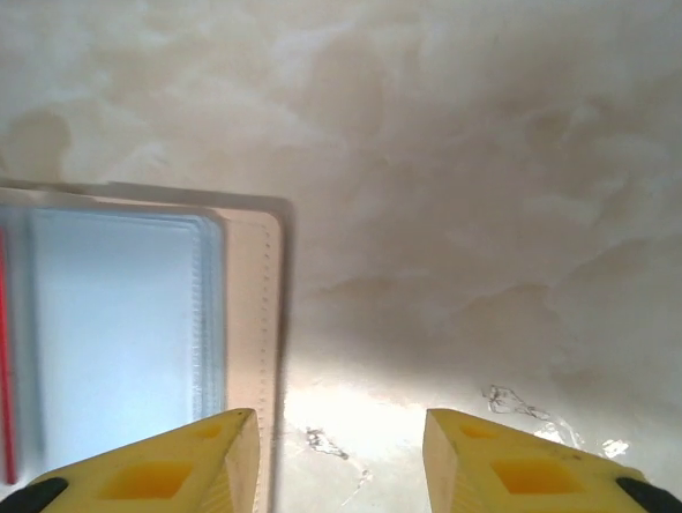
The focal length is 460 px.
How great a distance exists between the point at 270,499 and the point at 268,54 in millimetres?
127

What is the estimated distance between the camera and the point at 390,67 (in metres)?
0.11

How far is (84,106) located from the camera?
135 mm

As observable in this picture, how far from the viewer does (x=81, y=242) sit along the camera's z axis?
13.1cm

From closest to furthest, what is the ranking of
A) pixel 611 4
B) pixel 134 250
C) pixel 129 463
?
1. pixel 129 463
2. pixel 611 4
3. pixel 134 250

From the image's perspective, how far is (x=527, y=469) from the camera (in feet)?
0.23

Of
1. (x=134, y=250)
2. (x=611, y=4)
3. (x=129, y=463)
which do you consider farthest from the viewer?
(x=134, y=250)

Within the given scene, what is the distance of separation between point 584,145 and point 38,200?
15.4cm

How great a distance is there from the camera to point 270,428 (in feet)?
0.43

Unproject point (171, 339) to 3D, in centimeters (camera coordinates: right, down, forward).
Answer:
(-4.8, 2.3, 12.8)

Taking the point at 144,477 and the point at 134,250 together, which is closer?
the point at 144,477

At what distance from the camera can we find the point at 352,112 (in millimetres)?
114

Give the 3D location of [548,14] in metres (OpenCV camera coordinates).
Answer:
(0.046, -0.053, 0.100)

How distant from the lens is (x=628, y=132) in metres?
0.10

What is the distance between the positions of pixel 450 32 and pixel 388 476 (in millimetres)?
115

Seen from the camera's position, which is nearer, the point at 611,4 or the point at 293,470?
the point at 611,4

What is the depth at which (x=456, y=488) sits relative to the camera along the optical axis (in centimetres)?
7.1

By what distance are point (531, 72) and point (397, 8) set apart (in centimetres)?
3.5

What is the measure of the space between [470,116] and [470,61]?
0.01 m

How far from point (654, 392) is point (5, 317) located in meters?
0.18

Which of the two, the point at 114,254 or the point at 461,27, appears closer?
the point at 461,27

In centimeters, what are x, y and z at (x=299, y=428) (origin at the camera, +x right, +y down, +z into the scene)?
(-1.2, 4.9, 13.0)

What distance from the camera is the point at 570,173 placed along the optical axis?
103 mm
